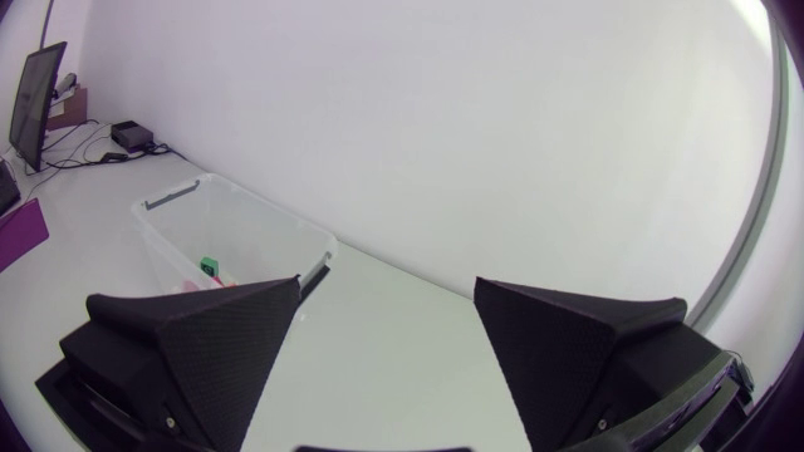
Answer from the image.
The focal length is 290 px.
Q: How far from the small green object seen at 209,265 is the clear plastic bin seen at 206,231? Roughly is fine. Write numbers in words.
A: Seven centimetres.
